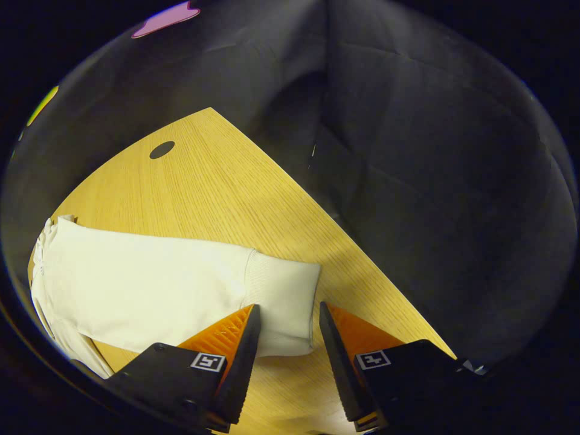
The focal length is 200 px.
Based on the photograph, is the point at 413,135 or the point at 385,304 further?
the point at 413,135

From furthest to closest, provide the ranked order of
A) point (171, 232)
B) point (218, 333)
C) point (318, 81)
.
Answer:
point (318, 81), point (171, 232), point (218, 333)

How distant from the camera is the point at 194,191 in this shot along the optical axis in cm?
22.7

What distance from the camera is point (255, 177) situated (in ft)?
0.761

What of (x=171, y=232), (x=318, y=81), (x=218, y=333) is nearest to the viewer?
(x=218, y=333)

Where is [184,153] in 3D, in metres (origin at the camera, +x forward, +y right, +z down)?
(0.290, -0.185, -0.130)

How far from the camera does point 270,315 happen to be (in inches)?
5.30

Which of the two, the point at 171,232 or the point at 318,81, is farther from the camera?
the point at 318,81

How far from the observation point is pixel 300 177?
86.4 centimetres

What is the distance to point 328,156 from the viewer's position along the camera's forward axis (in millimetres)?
669

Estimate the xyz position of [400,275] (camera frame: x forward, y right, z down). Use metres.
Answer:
(0.556, 0.376, 0.219)

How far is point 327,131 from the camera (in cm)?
60.5

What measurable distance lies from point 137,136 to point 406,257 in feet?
2.879

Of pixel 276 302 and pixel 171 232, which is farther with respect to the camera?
pixel 171 232

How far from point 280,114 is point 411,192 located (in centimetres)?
47.9

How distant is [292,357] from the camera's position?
114 millimetres

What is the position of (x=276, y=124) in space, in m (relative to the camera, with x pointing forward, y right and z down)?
(0.583, -0.045, -0.352)

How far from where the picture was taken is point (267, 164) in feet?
0.809

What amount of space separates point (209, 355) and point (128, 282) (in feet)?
0.557

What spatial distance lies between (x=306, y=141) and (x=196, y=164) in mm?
539

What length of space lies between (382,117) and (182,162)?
0.457m

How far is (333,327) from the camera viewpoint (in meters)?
0.096

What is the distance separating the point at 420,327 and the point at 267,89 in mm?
666
